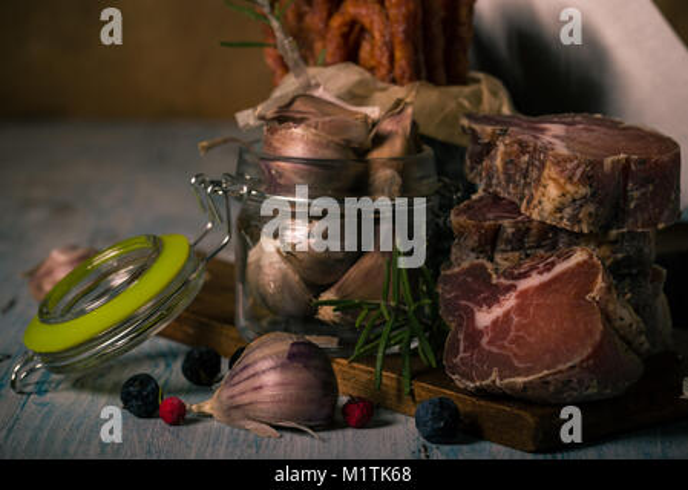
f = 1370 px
farther target (the stacked dried meat, the brown paper wrapping) ... The brown paper wrapping.
camera depth of the cured meat slice located at (576, 170) ... 54.9 cm.
the jar glass lid depth (from camera) ... 58.1 cm.
